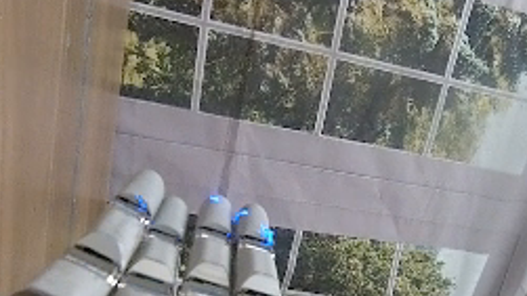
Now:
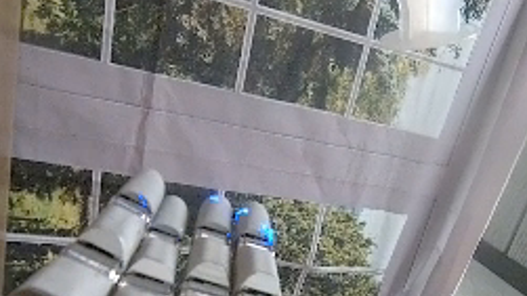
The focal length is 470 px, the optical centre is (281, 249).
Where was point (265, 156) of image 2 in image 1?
[343, 196]
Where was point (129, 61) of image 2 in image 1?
[216, 110]
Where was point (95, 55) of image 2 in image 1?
[186, 105]
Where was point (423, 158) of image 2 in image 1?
[504, 195]
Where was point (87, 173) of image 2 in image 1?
hidden
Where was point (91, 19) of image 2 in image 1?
[183, 73]
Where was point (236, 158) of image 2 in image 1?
[313, 198]
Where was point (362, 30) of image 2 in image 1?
[440, 70]
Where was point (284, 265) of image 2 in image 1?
out of view
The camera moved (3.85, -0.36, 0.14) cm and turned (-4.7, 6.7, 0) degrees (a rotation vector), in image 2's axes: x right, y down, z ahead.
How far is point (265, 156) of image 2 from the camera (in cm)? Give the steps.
Match in image 1: (343, 196)
Lens distortion: small, but non-square pixels can throw off triangulation
Estimated depth ≈ 78.9 cm
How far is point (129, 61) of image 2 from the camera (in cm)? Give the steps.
Match in image 1: (216, 110)
Lens distortion: small, but non-square pixels can throw off triangulation
Estimated depth ≈ 67.2 cm
